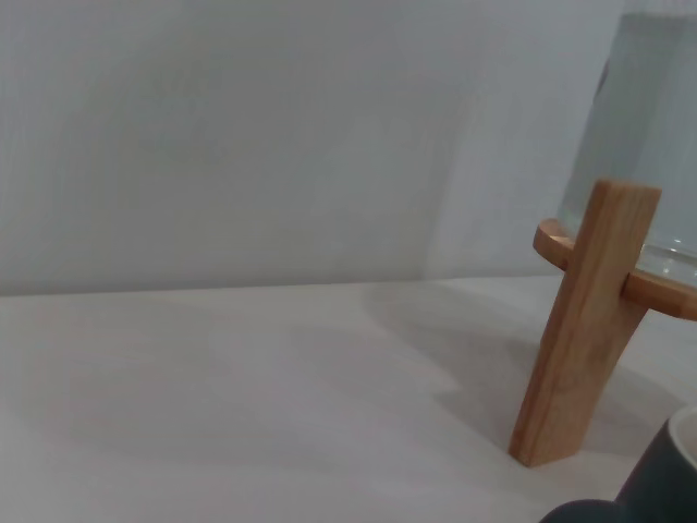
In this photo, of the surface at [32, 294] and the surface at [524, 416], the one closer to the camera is the surface at [524, 416].
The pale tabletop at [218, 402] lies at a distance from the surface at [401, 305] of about 21.1 cm.
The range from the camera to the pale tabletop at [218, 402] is 31.4 cm.
